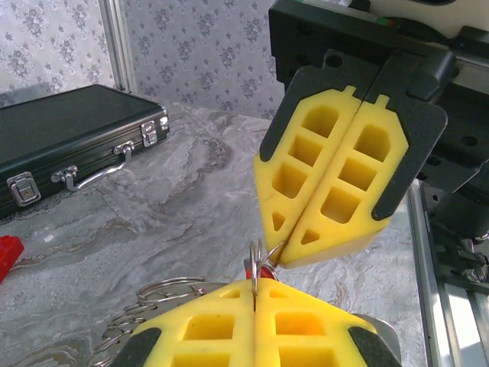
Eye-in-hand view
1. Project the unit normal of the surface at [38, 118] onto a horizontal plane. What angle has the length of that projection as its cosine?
89°.
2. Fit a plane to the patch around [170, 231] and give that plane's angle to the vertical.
90°.
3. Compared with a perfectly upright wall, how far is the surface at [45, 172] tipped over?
6°.
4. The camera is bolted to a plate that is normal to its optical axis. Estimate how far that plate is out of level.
54°.
